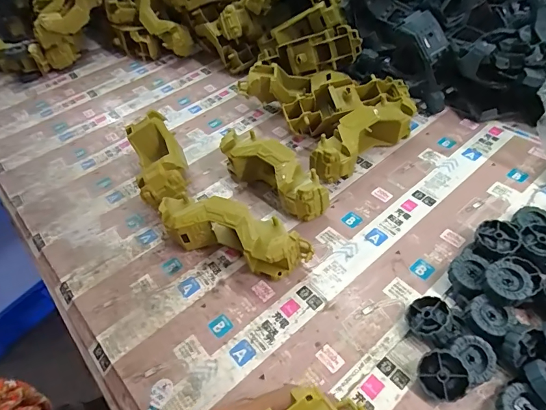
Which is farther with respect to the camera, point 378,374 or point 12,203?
point 12,203

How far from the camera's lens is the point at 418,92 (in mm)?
568

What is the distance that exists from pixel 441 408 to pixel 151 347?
26.3cm

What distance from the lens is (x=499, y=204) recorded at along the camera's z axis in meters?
0.446

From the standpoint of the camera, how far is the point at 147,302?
408mm

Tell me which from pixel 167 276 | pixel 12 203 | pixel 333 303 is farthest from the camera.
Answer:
pixel 12 203

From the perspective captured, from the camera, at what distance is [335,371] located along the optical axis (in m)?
0.342

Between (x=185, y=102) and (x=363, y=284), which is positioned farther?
(x=185, y=102)

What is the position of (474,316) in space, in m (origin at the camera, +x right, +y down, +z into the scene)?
(0.176, 0.097, 0.337)

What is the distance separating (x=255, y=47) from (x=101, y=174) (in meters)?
0.363

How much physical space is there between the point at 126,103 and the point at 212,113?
173mm

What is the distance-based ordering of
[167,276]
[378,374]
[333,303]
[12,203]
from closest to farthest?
[378,374] < [333,303] < [167,276] < [12,203]

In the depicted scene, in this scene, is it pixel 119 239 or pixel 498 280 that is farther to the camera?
pixel 119 239

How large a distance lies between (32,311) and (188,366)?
1064 millimetres

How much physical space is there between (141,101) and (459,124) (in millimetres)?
529

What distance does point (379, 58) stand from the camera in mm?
592

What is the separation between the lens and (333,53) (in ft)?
1.921

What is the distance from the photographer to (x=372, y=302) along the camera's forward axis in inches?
15.01

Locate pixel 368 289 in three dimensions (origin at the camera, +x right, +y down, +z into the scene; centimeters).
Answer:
(9.7, 8.6, 39.1)

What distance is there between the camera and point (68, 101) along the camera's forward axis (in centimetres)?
72.3

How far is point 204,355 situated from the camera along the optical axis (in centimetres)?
36.3

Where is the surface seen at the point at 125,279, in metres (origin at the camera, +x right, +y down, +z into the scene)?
(-0.164, 0.083, 0.432)

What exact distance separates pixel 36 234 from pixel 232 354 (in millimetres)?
314
